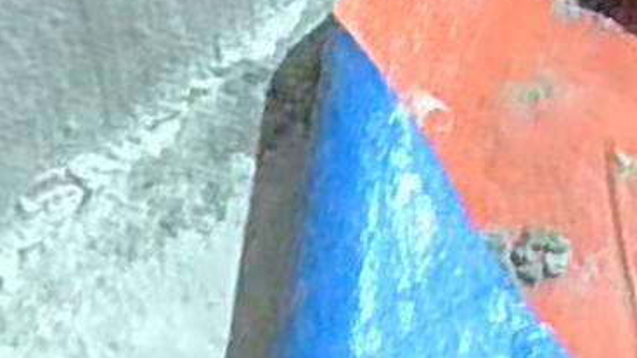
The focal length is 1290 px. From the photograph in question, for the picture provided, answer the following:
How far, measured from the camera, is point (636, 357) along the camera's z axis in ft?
2.039

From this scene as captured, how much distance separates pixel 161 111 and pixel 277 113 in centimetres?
6.4

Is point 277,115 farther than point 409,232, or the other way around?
point 277,115

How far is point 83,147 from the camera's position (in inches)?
26.27

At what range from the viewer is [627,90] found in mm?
700

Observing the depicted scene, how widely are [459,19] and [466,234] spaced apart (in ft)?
0.490

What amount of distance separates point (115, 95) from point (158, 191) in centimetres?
6.0

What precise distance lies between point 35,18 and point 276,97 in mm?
171

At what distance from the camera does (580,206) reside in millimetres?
666

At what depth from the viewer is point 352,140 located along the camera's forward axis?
2.107 ft

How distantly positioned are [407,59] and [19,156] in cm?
21.7

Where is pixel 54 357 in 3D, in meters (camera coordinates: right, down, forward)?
(-0.131, 0.089, 0.656)

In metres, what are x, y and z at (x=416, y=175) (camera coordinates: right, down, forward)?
(0.049, -0.002, 0.644)

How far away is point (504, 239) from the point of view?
65.5cm

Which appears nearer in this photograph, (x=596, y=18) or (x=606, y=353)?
(x=606, y=353)

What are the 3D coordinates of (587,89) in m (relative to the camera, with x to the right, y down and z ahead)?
(0.148, -0.050, 0.704)

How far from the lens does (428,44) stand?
2.378 feet

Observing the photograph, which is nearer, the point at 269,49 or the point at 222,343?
the point at 222,343

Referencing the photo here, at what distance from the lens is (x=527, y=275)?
646 millimetres

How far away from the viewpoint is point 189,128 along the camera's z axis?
0.708 m

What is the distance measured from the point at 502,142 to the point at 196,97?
0.553 ft
